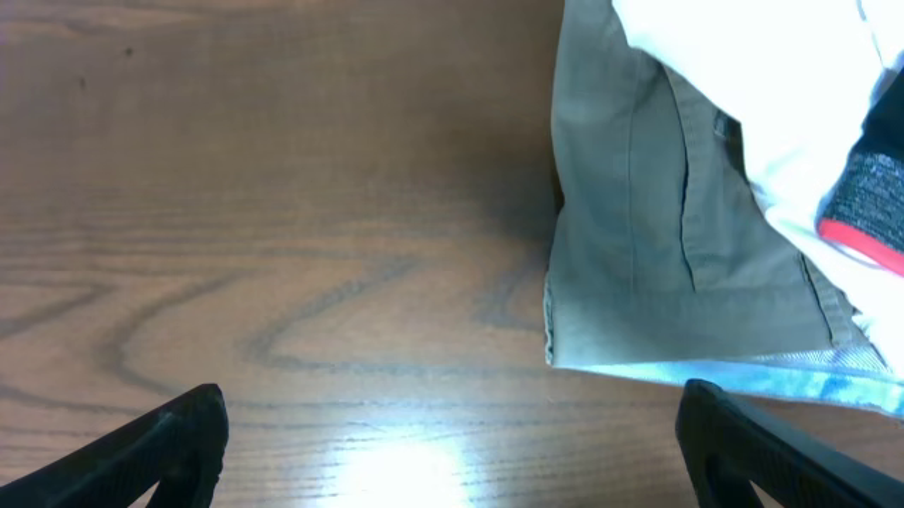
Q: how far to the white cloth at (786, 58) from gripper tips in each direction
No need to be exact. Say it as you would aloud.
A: sixteen centimetres right / seven centimetres up / seventeen centimetres forward
